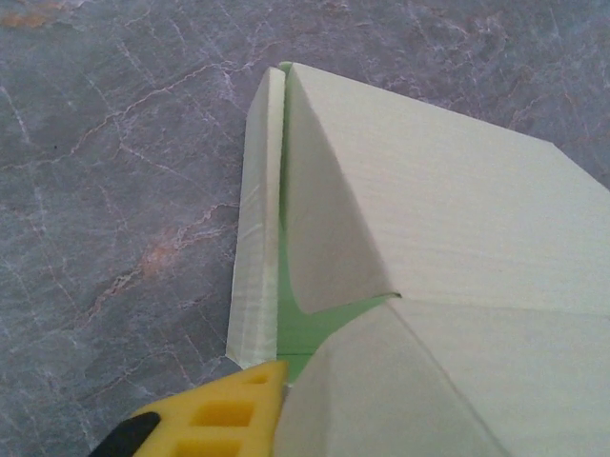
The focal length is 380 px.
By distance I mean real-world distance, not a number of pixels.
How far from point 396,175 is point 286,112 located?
4.8 cm

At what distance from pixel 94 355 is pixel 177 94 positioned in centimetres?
10.5

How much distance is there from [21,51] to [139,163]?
0.056 metres

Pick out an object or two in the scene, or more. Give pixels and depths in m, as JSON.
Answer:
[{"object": "narrow side strip", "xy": [258, 229], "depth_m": 0.121}]

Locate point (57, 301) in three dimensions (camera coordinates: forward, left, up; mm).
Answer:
(126, 83, -24)

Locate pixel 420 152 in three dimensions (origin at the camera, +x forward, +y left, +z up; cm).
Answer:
(11.0, -3.5, 2.3)

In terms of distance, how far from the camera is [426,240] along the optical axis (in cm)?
8.0

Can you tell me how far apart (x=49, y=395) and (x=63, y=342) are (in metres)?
0.017

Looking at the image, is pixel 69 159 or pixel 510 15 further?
pixel 510 15

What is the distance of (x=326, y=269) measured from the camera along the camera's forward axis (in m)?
0.087

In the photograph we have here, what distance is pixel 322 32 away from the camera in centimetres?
18.9

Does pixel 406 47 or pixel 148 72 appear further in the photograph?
pixel 406 47

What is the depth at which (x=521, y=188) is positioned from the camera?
12.1 centimetres

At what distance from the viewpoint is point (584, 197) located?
13.8cm

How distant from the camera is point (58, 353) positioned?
12.4 centimetres

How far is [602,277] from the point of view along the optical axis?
98 mm

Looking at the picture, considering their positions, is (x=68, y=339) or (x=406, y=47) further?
(x=406, y=47)

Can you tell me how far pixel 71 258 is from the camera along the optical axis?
0.426 feet
